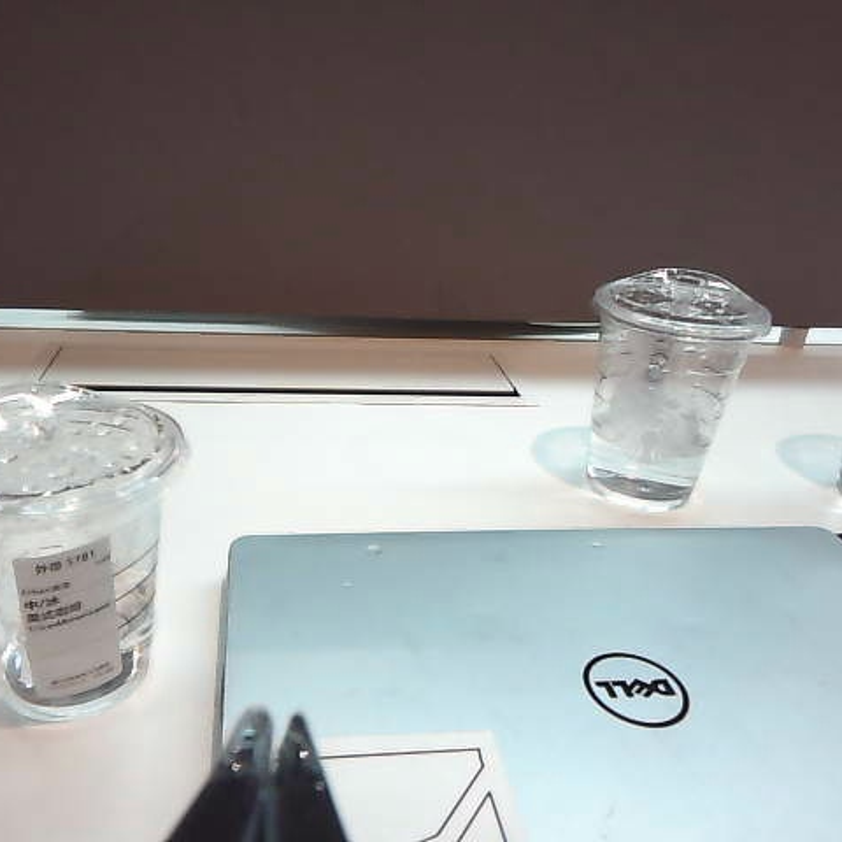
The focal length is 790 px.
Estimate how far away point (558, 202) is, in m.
0.710
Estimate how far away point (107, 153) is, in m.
0.653
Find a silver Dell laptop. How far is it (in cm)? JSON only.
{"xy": [674, 685], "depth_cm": 32.4}
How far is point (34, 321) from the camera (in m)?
0.720
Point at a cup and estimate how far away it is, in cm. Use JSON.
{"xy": [681, 328], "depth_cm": 43.3}
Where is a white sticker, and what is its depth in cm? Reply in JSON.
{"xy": [65, 588], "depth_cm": 28.3}
